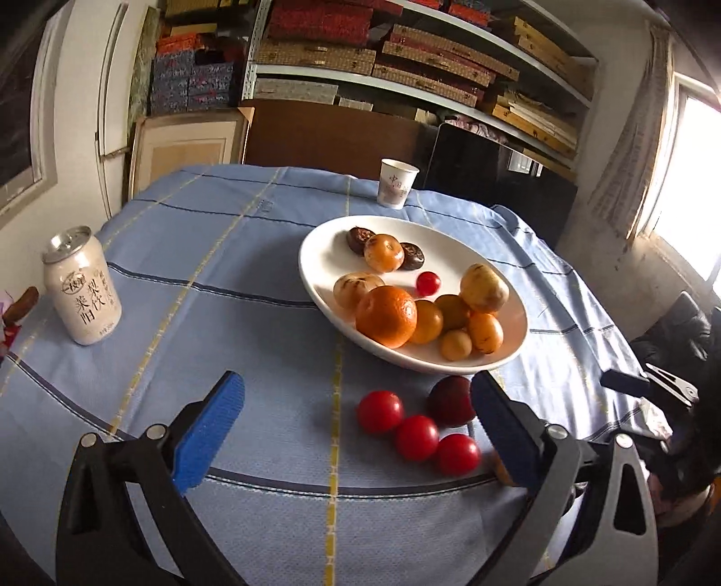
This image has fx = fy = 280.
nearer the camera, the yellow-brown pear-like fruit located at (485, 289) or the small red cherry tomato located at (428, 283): the yellow-brown pear-like fruit
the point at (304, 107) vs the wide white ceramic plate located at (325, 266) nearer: the wide white ceramic plate located at (325, 266)
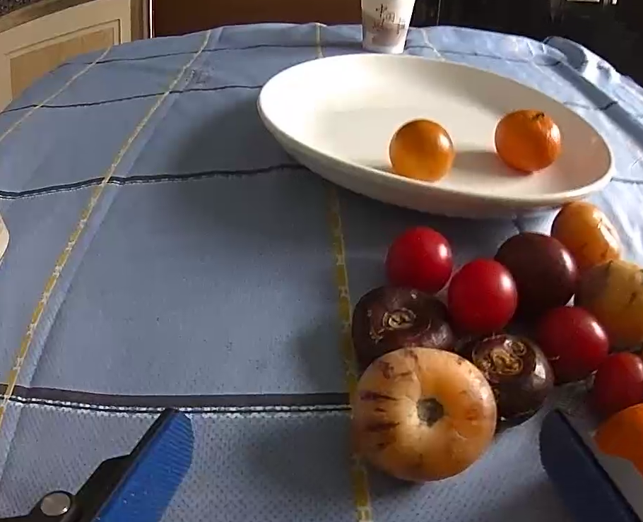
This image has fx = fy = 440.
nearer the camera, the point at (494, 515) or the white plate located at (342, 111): the point at (494, 515)
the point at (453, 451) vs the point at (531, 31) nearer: the point at (453, 451)
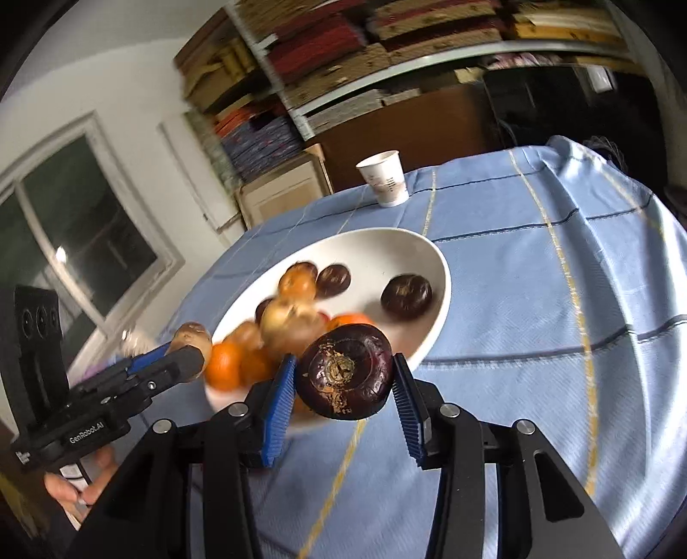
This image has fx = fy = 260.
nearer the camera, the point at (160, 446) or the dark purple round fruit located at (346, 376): the point at (160, 446)
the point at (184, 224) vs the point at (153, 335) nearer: the point at (153, 335)
